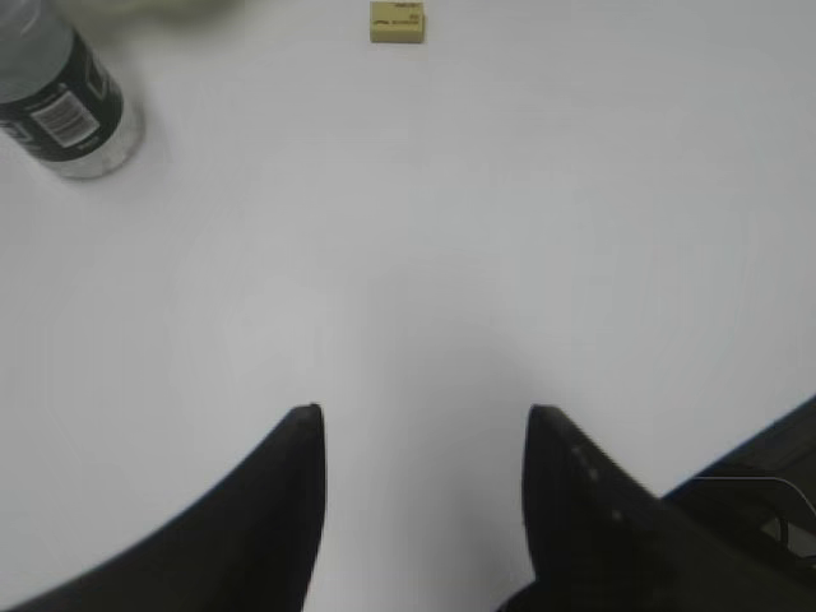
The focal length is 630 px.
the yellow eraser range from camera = 37.2 cm
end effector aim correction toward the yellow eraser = 1.0 cm left, 8.3 cm up
